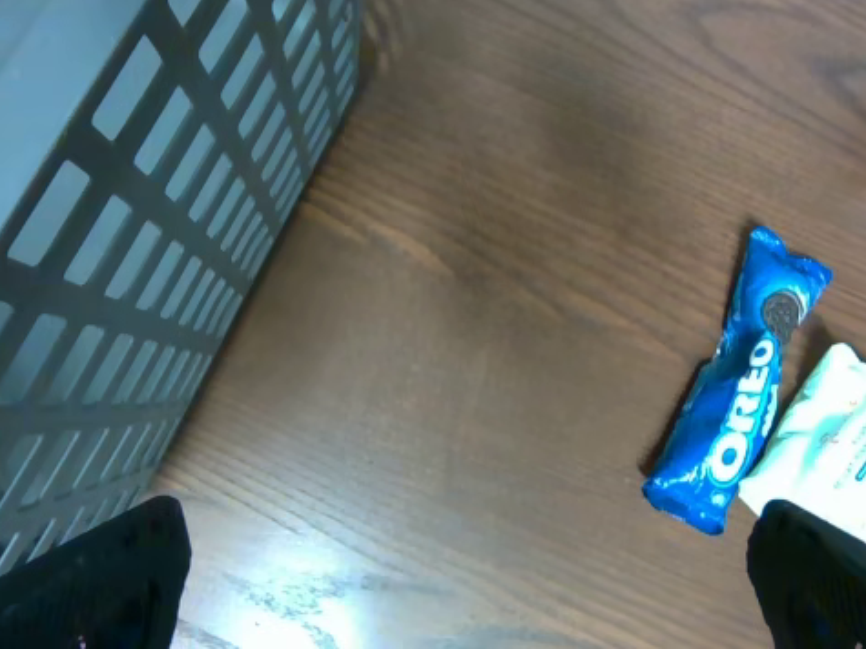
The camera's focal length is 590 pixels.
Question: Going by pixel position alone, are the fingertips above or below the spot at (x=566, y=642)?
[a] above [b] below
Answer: [a] above

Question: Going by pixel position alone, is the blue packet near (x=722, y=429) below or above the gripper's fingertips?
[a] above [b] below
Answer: [a] above

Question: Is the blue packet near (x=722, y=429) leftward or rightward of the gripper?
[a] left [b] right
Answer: [b] right

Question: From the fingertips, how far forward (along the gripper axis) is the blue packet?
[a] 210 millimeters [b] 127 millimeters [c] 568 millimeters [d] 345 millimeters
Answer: [a] 210 millimeters

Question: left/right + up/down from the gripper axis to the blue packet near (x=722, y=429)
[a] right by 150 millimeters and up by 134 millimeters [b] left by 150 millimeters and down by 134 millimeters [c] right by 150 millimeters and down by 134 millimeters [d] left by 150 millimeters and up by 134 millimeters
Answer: [c] right by 150 millimeters and down by 134 millimeters

